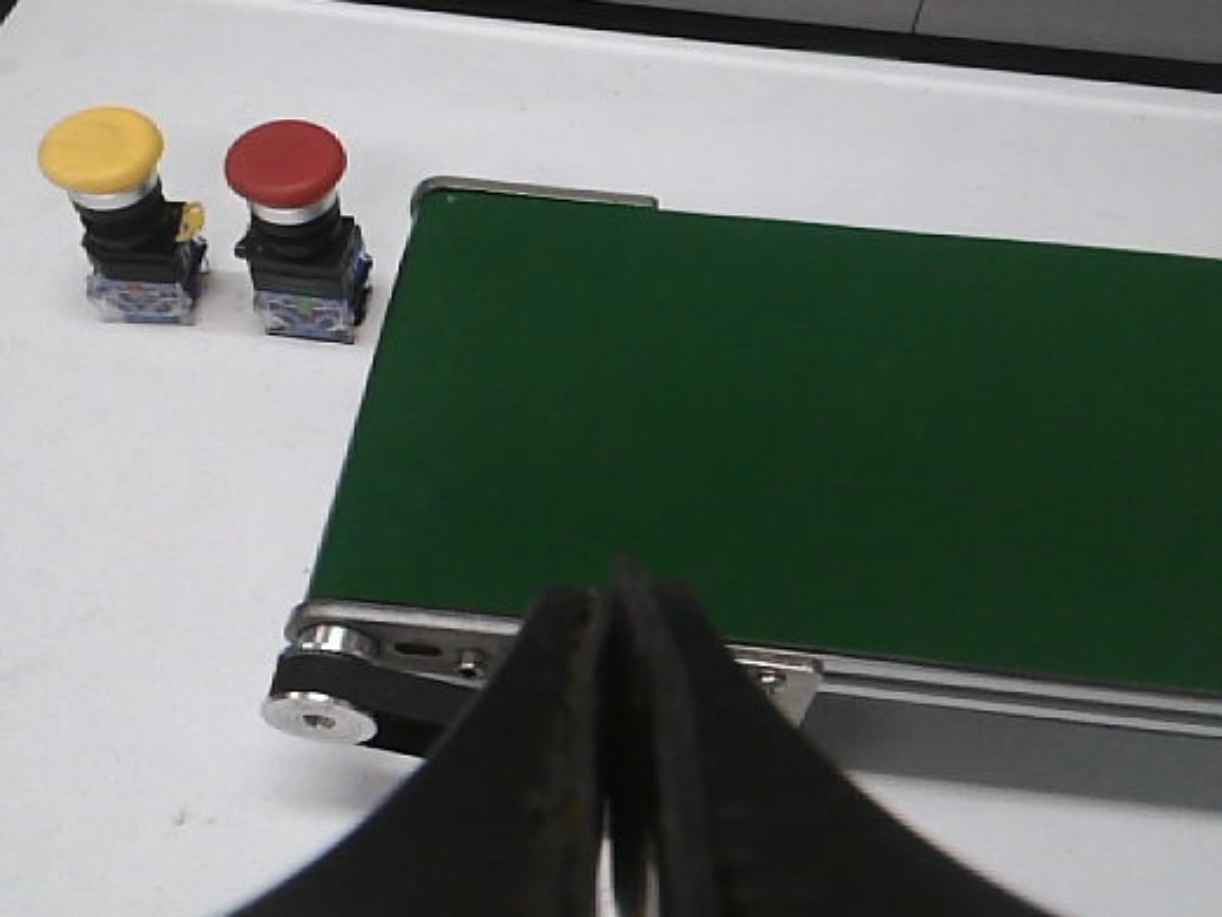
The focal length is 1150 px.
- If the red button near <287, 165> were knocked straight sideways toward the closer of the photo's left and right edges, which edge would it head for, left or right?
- Left
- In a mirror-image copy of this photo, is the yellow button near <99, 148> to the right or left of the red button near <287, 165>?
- Right
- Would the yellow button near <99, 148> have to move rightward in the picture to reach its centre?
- Yes
